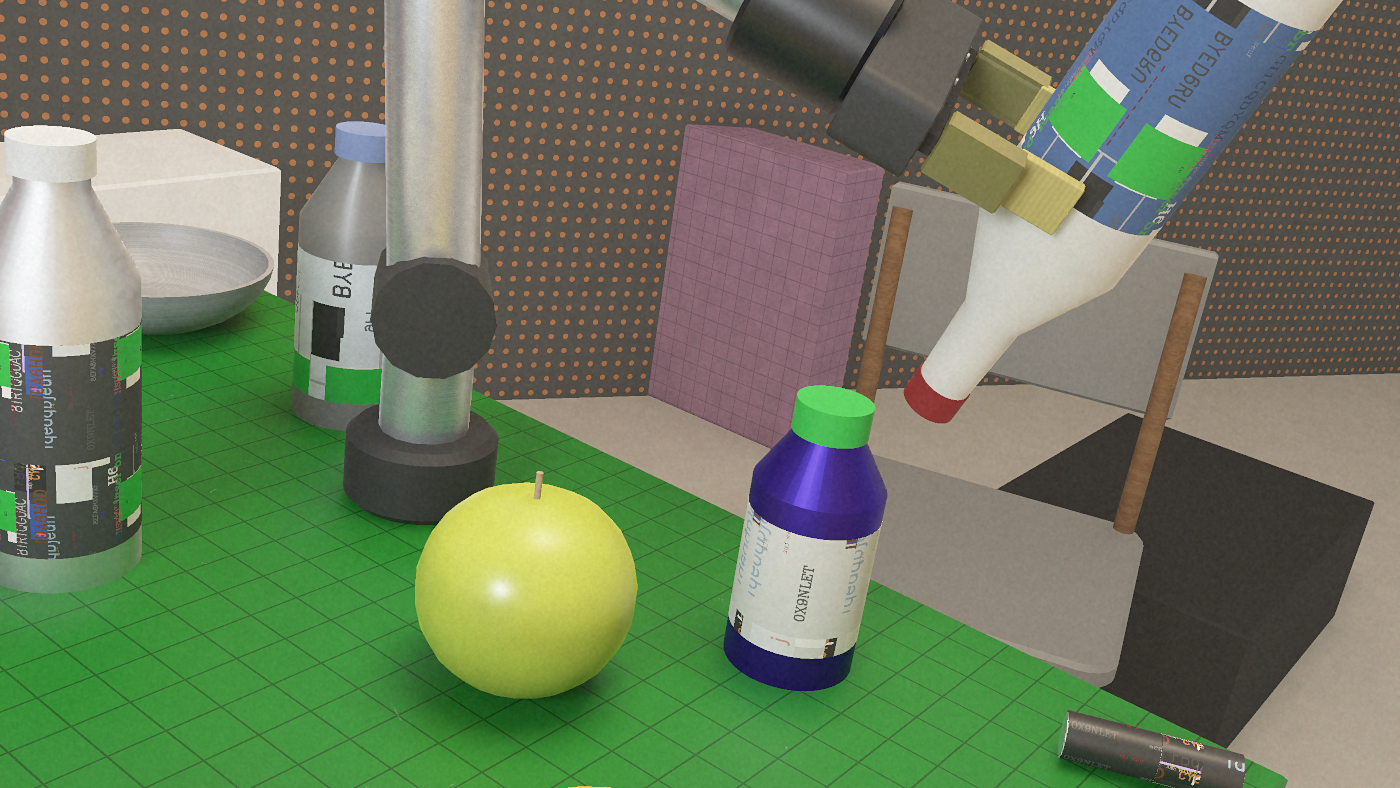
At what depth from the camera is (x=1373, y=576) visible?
298.0 centimetres

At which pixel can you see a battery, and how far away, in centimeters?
(1148, 754), 52.2 centimeters

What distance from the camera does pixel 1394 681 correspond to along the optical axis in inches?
101.26

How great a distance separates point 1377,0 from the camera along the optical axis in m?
3.756

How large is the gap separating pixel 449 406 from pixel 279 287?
2.380 m

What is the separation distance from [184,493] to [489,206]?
2.410 metres

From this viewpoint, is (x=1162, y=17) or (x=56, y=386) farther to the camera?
(x=1162, y=17)

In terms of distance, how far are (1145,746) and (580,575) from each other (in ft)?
0.720

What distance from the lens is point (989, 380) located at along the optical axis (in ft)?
12.267

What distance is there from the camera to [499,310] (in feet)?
10.151

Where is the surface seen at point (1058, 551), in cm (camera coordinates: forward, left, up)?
(180.9, -45.8, -20.1)

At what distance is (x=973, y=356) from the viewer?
2.325ft

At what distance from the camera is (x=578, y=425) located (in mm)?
3113

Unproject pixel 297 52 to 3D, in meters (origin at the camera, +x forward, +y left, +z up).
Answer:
(2.712, 0.771, 0.654)

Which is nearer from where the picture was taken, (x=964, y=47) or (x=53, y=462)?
(x=53, y=462)

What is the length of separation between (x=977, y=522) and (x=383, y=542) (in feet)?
4.402

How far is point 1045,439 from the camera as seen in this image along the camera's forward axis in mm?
3441

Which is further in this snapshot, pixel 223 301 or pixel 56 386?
pixel 223 301
